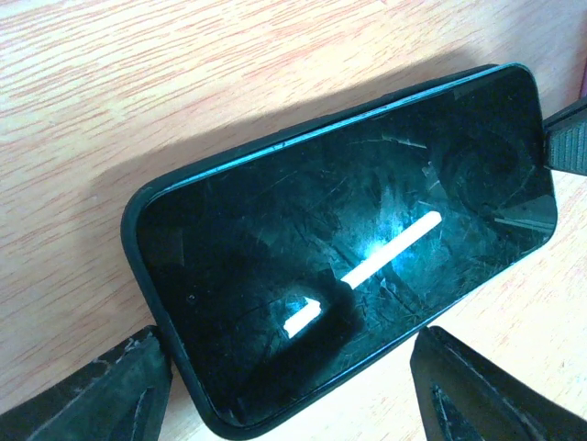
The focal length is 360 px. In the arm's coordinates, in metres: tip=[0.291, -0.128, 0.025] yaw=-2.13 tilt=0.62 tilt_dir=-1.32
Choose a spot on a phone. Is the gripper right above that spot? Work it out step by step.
Phone: pixel (294, 253)
Where the gripper would land: (282, 337)
Gap right in the picture ~ 0.003 m
Gap up in the picture ~ 0.024 m
Picture right, in the arm's axes = (cos(yaw), sin(yaw)) = (cos(-2.13), sin(-2.13)) = (-0.531, -0.848)
Picture up, in the arm's axes = (-sin(yaw), cos(yaw)) = (0.848, -0.531)
Move = gap right * picture right + gap up * picture up = 0.003 * (-0.531, -0.848) + 0.024 * (0.848, -0.531) = (0.019, -0.015) m
Target = tip + move = (0.291, -0.128) + (0.019, -0.015) = (0.310, -0.143) m
Length of the move = sqrt(0.019**2 + (-0.015)**2) = 0.024 m
Lined up (within 0.02 m)? 0.024 >= 0.02, so no
